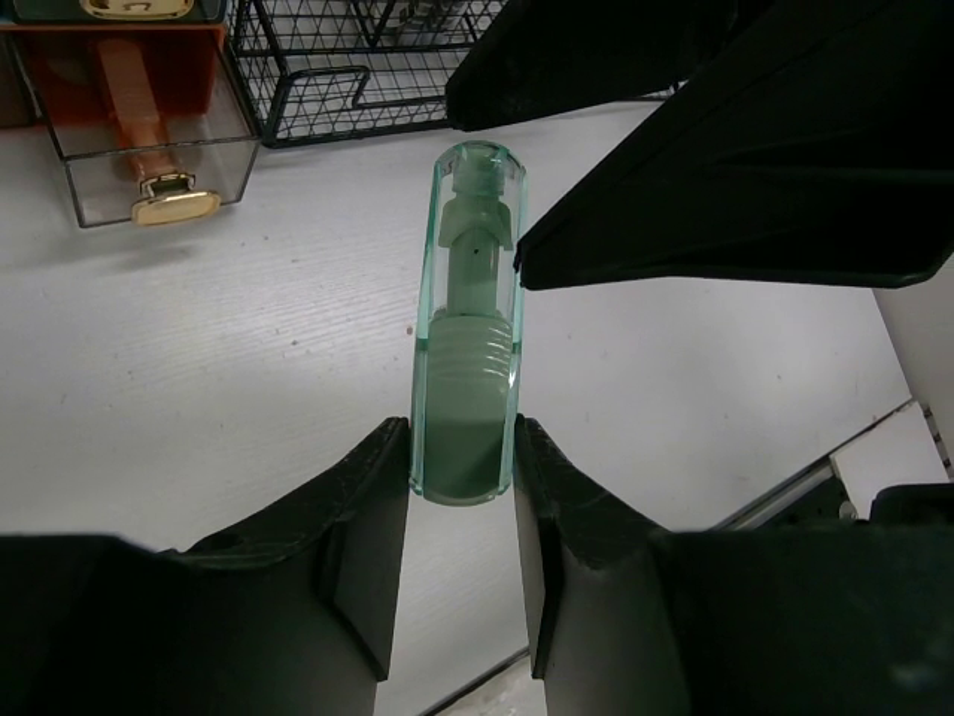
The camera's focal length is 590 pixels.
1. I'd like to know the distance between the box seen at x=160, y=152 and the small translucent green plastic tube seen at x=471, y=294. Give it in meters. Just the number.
0.20
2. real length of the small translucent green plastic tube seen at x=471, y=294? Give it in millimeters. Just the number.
77
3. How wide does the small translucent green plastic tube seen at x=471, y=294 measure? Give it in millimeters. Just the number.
24
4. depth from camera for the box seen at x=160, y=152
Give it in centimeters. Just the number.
25
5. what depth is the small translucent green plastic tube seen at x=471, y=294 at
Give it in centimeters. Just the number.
13
